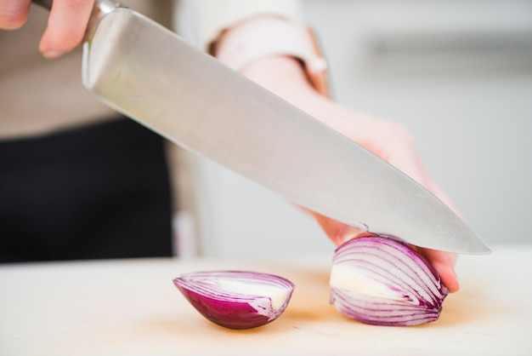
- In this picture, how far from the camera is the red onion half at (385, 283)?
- 0.471 m.
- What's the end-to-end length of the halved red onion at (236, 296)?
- 0.063 m.
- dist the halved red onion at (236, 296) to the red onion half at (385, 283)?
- 0.082 m.
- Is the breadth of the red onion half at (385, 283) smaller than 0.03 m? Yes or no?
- No.
